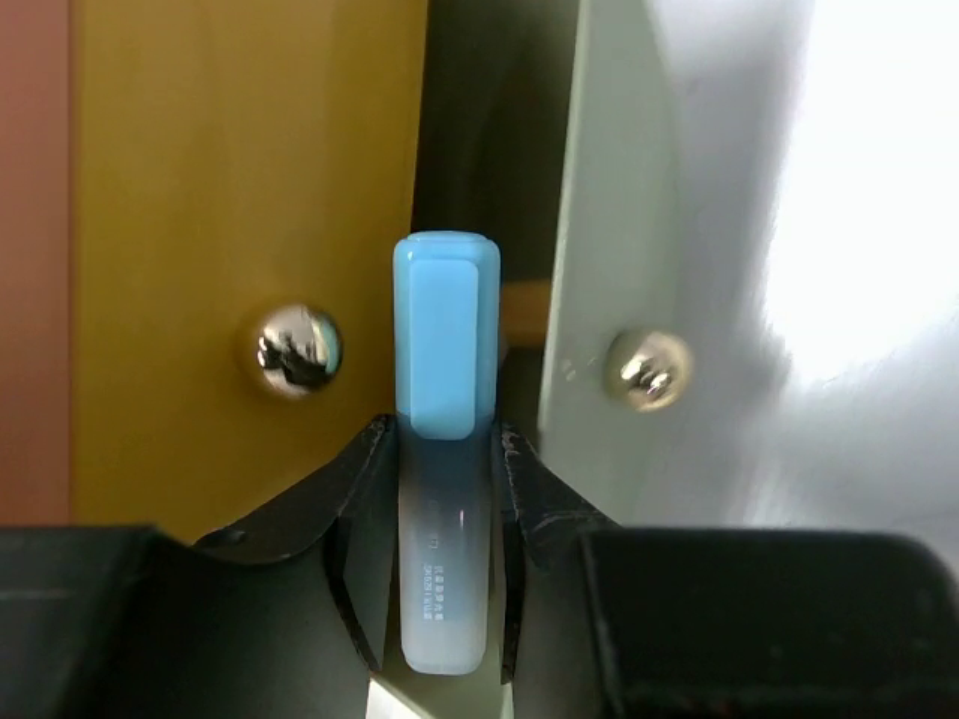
### How far is the light-blue cap at [444, 270] from where the picture was taken, in millimeters? Digits only.
124

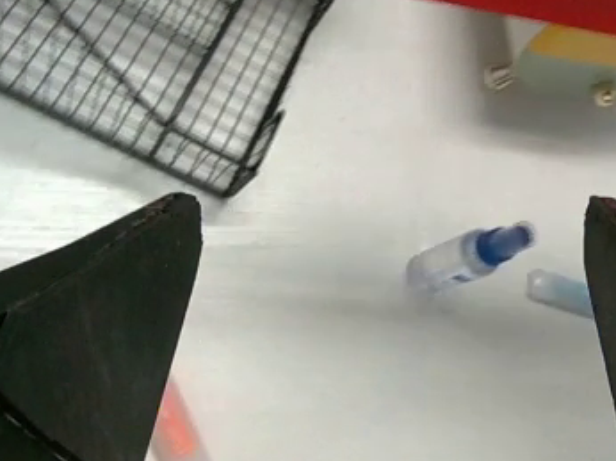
### How far is the small bottle at [472, 255] from where the picture was taken, in millimeters? Digits only.
454

